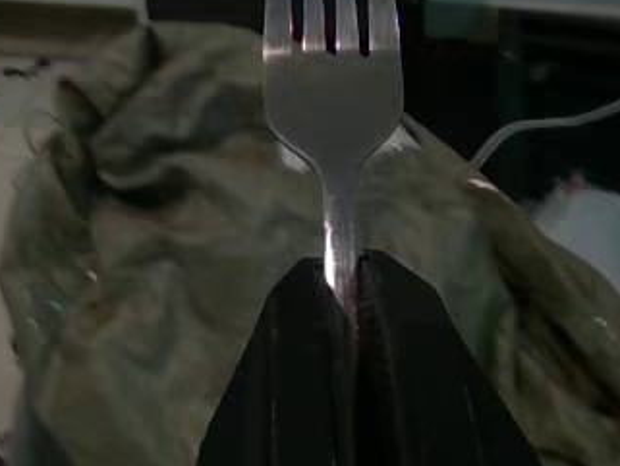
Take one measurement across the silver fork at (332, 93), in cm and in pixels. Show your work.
Physical size ≈ 2.2 cm
Edge pixels: (265, 96), (402, 90)
Apparent size = sqrt((402 - 265)^2 + (96 - 90)^2) = 137 px
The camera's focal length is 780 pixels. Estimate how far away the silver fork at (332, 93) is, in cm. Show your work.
Depth = focal length * physical size / apparent size = 780 * 2.2 / 137 = 12.5 cm
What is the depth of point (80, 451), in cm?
56.0
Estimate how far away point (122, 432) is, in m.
0.545
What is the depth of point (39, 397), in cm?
58.9
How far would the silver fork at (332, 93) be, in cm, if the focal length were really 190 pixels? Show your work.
Depth = focal length * physical size / apparent size = 190 * 2.2 / 137 = 3.1 cm
